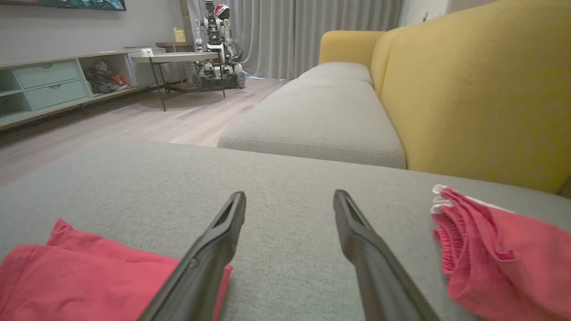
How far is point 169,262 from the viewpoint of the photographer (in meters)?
0.215

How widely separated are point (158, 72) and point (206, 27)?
792 millimetres

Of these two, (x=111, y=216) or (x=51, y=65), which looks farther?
(x=51, y=65)

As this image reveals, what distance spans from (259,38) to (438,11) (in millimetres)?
2699

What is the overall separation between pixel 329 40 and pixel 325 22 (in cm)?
97.1

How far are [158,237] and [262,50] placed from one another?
12.526 feet

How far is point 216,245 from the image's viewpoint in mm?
79

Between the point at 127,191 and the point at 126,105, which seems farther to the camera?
the point at 126,105

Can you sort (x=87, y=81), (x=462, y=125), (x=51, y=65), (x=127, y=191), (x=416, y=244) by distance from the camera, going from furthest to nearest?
(x=87, y=81) → (x=51, y=65) → (x=462, y=125) → (x=127, y=191) → (x=416, y=244)

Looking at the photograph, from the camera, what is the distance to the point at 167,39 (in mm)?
3018

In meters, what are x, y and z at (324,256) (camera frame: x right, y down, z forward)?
(0.041, 0.101, 0.233)

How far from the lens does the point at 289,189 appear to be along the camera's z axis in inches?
13.23

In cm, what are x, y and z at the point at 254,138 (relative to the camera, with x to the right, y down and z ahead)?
(-8.7, -6.2, 64.0)

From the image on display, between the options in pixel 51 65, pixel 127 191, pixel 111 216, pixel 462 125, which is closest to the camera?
pixel 111 216

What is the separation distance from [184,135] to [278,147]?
3.865 feet

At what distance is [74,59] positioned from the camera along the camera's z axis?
188.1 centimetres

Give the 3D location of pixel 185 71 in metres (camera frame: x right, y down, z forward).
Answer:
(-1.480, -1.329, 3.278)

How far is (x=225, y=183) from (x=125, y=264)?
0.566 ft

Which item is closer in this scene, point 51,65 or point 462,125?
point 462,125

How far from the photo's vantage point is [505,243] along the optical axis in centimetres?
16.8

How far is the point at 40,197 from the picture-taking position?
33.7cm

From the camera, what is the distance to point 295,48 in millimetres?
3408

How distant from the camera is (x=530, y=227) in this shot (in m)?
0.219
